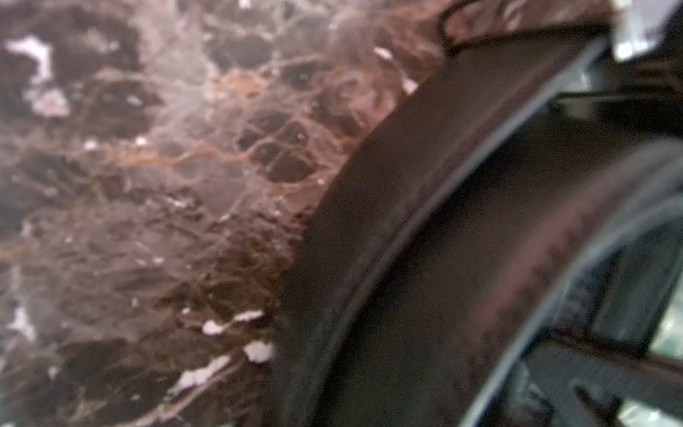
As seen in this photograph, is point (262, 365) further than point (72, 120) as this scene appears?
Yes

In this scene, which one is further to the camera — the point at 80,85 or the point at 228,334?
the point at 228,334

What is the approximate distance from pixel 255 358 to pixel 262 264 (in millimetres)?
25

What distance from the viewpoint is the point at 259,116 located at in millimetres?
73

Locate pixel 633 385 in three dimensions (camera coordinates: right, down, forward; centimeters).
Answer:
(8.1, 4.4, 10.6)

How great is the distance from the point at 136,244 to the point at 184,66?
3.5 cm

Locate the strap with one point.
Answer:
[383,246]

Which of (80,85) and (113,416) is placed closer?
(80,85)

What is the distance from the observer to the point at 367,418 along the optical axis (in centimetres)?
5.9

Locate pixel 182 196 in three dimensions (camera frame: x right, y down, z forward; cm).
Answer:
(-3.4, -0.4, 7.0)

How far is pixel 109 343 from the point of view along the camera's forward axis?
7.1 cm

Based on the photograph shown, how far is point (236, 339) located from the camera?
0.284ft

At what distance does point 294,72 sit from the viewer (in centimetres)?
7.4

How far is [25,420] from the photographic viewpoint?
68 mm

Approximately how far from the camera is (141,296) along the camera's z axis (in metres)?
0.072

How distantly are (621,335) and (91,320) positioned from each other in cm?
14.8

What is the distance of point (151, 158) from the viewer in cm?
6.5

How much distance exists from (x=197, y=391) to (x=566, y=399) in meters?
0.111
